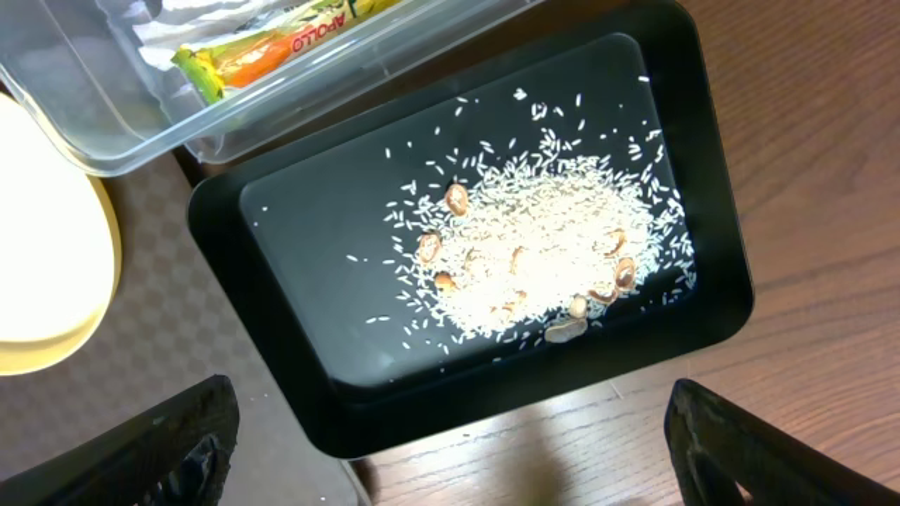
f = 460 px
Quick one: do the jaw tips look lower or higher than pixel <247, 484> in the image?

higher

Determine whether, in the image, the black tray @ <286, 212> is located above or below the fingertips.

above

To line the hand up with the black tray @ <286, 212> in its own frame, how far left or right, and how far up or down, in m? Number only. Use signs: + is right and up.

-0.098, -0.023

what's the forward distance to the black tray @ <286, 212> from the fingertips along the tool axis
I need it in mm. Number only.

189

